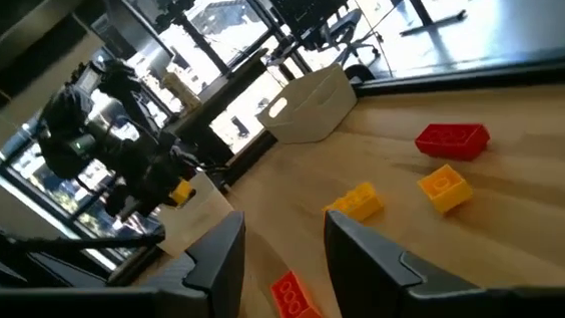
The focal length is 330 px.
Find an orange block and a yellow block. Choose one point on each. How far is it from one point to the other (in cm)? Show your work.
Orange block: pixel (299, 313), depth ≈ 30.1 cm
Yellow block: pixel (444, 186), depth ≈ 29.9 cm
Offset in the image plane ≈ 17.9 cm
Depth offset = 30.1 − 29.9 = 0.2 cm
Straight-line distance = √(offset in the image plane² + depth offset²) = √(17.9² + 0.2²) = 17.9 cm
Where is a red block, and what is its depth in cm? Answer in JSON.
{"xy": [448, 140], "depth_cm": 33.5}
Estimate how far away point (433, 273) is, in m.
0.065
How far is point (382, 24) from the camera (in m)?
3.395
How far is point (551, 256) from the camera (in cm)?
21.4
